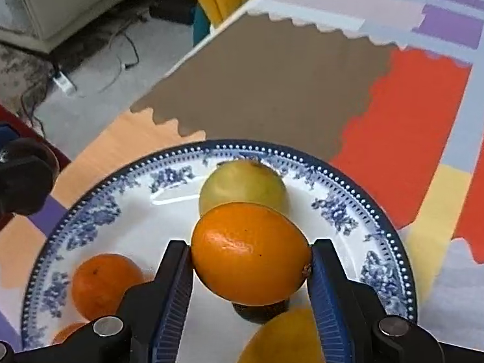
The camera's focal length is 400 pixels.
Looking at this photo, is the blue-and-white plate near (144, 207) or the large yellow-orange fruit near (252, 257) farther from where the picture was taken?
The blue-and-white plate.
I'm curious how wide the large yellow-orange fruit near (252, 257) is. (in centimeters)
3.5 cm.
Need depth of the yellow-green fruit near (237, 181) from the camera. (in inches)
8.0 in.
